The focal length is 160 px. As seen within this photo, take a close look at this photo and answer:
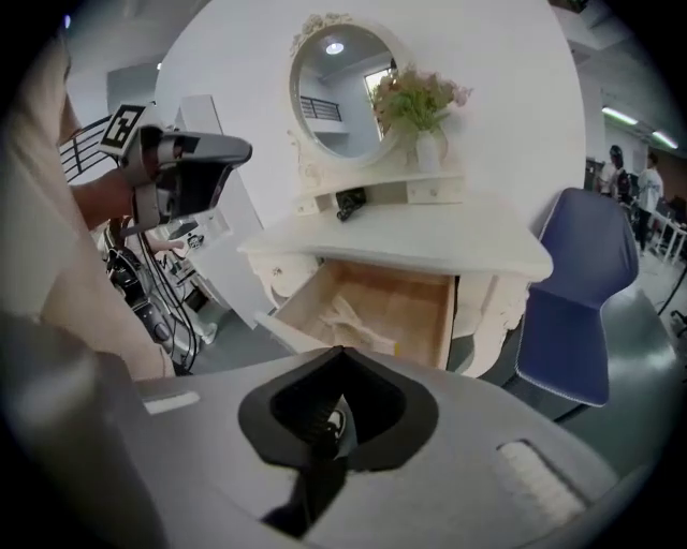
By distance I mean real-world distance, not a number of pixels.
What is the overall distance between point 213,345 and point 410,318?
169.2cm

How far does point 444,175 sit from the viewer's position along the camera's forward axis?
0.36 m

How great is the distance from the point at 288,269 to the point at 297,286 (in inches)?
2.89

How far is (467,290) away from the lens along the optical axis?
10.63 inches

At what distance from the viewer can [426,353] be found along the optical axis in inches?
9.66

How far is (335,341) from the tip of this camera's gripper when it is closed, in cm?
20.5

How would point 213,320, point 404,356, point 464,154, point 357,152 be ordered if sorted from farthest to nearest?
point 213,320 → point 357,152 → point 464,154 → point 404,356

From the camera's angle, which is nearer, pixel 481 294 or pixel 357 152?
pixel 481 294

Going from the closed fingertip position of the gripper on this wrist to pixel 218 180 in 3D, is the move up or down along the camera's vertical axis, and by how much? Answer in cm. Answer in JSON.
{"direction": "up", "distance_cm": 15.9}

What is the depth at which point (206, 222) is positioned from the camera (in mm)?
1325

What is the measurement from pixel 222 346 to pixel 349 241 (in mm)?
1509

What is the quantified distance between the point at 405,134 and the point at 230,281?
1.37 m

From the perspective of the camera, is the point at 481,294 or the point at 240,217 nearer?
the point at 481,294

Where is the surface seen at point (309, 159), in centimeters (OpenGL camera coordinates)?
(-15.1, 51.2, -65.8)

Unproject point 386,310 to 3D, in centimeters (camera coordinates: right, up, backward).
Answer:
(9.9, -9.1, -34.7)

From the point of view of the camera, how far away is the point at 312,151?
62.7 cm

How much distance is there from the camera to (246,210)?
1.13m

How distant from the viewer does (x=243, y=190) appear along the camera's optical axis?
1.07 meters

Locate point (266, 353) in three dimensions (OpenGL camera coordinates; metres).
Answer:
(-0.540, -0.599, -1.022)

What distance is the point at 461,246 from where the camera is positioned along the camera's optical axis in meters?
0.24

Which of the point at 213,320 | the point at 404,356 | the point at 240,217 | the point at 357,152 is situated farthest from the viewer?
the point at 213,320

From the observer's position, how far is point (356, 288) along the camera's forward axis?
0.43m

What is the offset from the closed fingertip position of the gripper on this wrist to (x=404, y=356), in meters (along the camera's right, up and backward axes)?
(0.115, -0.100, -0.147)

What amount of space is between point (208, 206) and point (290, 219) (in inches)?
25.48

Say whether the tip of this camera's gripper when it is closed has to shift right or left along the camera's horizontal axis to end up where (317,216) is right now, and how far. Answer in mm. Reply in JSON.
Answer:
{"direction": "left", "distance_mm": 98}

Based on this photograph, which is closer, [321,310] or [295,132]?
[321,310]

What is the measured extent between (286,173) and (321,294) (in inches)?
29.20
